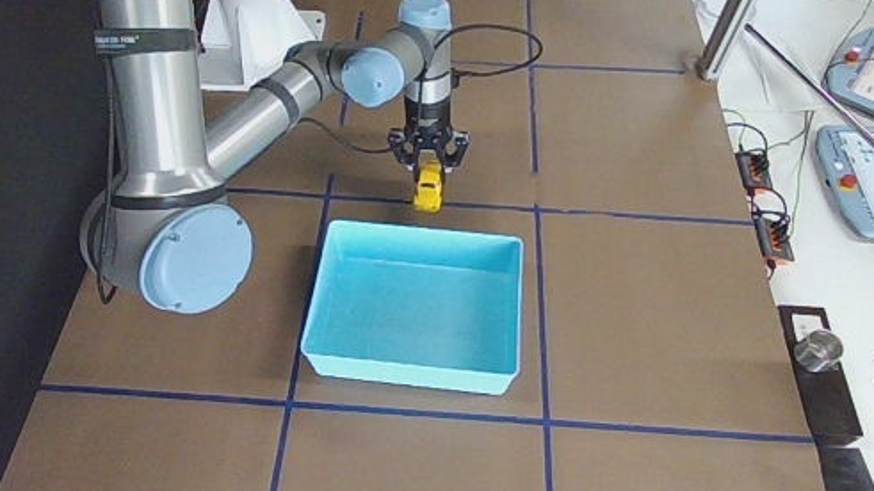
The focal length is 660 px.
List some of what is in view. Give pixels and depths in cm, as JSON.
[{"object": "metal cylinder weight", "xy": [821, 349], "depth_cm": 109.5}]
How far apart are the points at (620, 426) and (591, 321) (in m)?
0.178
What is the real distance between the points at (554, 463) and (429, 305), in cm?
31.5
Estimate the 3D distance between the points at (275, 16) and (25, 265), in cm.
67.8
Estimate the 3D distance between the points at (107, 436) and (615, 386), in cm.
78.6
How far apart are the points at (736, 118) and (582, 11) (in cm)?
43.2
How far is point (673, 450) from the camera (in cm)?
98.2
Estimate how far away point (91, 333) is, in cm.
109.0
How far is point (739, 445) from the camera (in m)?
0.986
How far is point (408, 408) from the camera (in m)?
1.018
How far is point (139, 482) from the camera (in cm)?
95.7
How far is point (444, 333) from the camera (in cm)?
108.5
